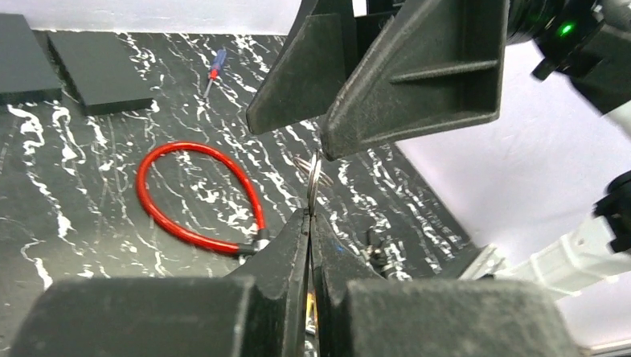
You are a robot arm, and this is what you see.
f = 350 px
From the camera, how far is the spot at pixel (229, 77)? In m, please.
0.729 metres.
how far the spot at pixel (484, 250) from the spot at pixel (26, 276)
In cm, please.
Looks like 85.1 centimetres.
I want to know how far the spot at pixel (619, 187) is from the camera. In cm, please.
38.6 centimetres, roughly.
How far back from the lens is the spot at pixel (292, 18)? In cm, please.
Roughly 91.6 centimetres from the viewpoint.
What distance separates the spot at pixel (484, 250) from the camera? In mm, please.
Looks like 826 millimetres.
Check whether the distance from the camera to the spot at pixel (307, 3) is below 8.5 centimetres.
No.
